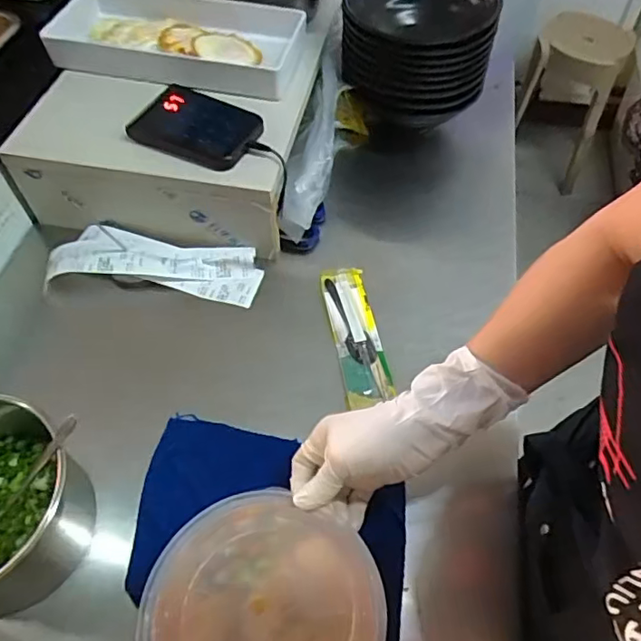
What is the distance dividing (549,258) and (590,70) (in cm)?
165.4

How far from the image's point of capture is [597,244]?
0.383 meters

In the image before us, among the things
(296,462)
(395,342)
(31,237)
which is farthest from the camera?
(31,237)

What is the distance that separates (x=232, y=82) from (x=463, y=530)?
22.25 inches

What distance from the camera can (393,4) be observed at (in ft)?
2.427

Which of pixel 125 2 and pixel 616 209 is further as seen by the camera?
pixel 125 2

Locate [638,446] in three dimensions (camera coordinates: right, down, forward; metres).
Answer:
(0.141, 0.056, 0.241)

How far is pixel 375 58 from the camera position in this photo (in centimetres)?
66.1

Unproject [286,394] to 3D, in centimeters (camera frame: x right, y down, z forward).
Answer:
(-3.5, 7.9, 58.7)

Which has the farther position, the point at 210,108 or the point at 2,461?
the point at 210,108

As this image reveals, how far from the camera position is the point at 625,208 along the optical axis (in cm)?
38.2

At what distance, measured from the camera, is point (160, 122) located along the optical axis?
0.614 m

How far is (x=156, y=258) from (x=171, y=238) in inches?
1.57

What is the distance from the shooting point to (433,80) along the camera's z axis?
2.224 feet

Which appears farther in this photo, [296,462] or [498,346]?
[296,462]

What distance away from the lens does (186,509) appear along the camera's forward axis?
0.509m

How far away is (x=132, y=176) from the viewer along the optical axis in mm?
598

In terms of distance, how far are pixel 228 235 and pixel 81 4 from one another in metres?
0.380

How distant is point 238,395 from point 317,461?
0.530 ft

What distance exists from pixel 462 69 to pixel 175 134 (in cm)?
35.8

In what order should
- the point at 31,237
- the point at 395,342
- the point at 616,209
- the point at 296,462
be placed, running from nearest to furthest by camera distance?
the point at 616,209, the point at 296,462, the point at 395,342, the point at 31,237

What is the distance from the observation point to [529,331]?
40.4 centimetres

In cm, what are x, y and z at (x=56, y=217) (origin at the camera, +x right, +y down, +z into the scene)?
(-32.0, -12.5, 68.2)
